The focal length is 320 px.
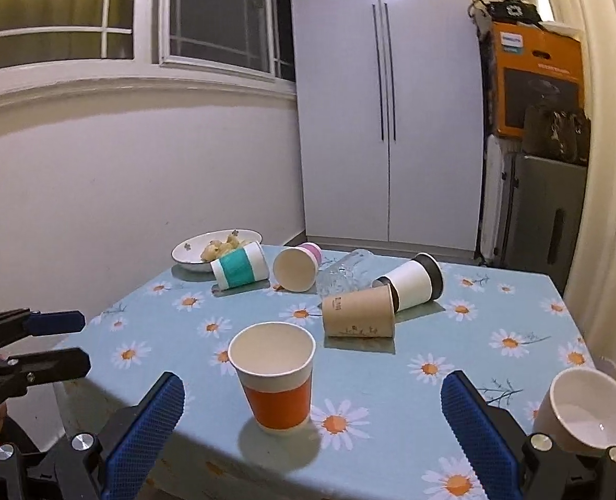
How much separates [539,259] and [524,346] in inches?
36.48

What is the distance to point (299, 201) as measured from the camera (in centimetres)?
191.3

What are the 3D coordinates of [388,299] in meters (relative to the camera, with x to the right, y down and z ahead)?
(0.097, 0.059, 0.376)

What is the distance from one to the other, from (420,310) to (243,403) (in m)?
0.293

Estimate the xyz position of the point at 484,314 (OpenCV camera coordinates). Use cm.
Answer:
(27.0, 9.2, 43.0)

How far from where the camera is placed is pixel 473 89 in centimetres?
133.2

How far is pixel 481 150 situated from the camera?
1429 mm

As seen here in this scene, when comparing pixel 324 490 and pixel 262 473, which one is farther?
pixel 262 473

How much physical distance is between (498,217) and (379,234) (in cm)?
69.3

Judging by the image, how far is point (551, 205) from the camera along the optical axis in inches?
37.35

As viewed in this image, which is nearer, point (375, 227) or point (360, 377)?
point (360, 377)

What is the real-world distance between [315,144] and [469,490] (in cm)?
177.1

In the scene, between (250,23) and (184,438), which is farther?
(250,23)

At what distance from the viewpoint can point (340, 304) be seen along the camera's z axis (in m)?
0.392

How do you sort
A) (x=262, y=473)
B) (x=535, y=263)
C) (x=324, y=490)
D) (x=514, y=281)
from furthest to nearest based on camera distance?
1. (x=535, y=263)
2. (x=514, y=281)
3. (x=262, y=473)
4. (x=324, y=490)

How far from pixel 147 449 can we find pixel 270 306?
430mm

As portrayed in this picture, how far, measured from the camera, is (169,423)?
90 mm

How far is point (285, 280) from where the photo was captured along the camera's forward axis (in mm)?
542

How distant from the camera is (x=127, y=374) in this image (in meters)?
0.353

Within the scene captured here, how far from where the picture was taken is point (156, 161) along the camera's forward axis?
91.5cm

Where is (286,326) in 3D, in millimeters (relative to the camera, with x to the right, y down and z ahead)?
(-20, 69, 286)

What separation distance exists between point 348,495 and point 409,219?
1.644 metres

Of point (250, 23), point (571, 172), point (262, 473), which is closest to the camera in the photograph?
point (262, 473)
